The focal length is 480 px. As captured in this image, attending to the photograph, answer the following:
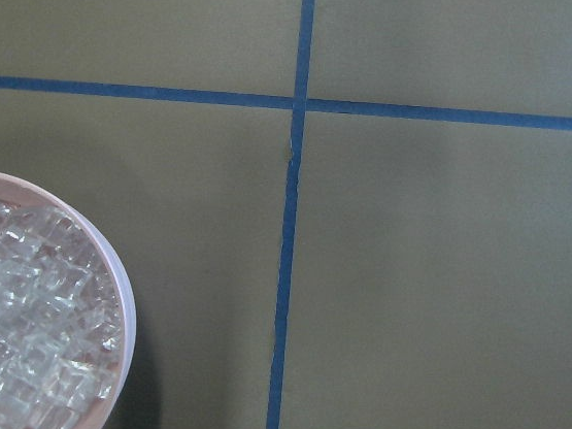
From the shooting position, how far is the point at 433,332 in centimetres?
37.3

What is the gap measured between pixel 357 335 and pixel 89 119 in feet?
0.909

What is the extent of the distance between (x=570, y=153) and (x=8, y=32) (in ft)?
1.530

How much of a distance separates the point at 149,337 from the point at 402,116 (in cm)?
26.8

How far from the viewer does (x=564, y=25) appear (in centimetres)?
38.0

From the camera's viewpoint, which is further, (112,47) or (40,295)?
(112,47)

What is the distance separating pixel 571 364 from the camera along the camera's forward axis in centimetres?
36.8

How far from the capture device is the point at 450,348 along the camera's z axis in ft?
1.220

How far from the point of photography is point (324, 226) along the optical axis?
380mm

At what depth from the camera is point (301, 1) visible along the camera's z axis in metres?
0.389

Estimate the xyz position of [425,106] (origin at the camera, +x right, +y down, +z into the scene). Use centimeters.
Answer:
(11.2, -8.6, 38.1)

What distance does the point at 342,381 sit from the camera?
1.225ft

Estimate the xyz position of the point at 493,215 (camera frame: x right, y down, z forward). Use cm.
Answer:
(16.4, 0.0, 37.6)

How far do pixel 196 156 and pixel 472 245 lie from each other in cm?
23.2

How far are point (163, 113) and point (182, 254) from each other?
0.376ft

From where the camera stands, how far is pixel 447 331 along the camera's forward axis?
14.67 inches

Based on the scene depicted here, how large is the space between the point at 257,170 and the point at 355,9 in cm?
15.3

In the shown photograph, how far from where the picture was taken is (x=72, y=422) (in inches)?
12.92

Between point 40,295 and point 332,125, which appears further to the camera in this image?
point 332,125

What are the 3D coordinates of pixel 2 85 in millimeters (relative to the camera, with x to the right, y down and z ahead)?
(-232, -106, 394)

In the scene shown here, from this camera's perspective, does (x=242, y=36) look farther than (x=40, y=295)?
Yes
